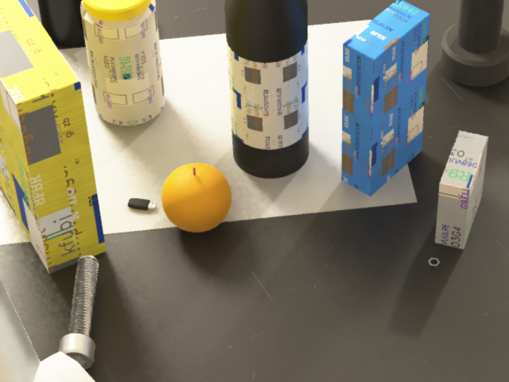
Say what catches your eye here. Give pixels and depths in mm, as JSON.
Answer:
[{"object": "box", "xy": [460, 189], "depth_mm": 1377}]

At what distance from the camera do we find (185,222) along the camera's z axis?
1.43 metres

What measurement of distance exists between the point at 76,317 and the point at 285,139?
0.890 feet

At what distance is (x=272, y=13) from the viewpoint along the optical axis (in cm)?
136.4

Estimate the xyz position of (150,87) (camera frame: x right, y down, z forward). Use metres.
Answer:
(-0.104, -0.103, 1.532)

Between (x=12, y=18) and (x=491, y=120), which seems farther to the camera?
(x=491, y=120)

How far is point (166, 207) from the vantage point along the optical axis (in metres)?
1.43

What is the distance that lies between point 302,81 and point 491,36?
0.772ft

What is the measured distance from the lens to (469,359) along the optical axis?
1342 millimetres

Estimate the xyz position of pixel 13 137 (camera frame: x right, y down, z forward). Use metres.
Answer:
(-0.209, -0.047, 1.336)

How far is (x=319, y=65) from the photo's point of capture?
1617 millimetres

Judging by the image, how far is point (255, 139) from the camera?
1469mm

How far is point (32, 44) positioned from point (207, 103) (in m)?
0.30

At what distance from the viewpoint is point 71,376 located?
0.93 metres

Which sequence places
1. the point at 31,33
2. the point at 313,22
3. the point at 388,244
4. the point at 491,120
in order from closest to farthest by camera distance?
the point at 31,33
the point at 388,244
the point at 491,120
the point at 313,22

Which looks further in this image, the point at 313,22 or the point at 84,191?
the point at 313,22

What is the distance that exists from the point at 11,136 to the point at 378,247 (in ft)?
1.17

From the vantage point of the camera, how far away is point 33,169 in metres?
1.33
